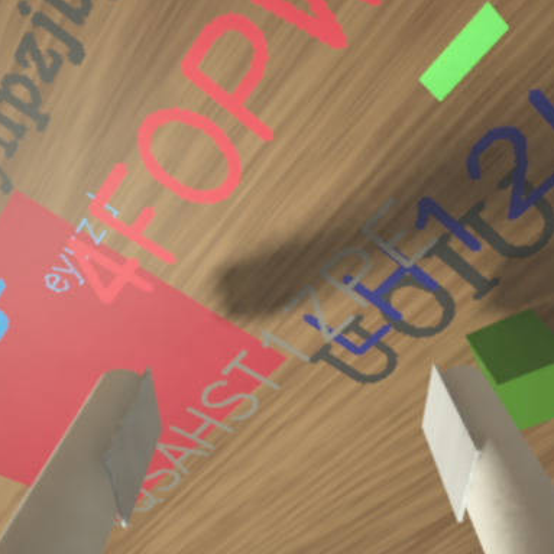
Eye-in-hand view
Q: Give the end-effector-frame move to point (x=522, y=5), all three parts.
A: 60 mm to the right, 100 mm up and 34 mm forward
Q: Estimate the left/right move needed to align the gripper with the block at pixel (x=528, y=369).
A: 76 mm to the right
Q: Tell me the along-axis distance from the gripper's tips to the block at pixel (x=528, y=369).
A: 14 mm
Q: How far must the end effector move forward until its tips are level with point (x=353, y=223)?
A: 35 mm
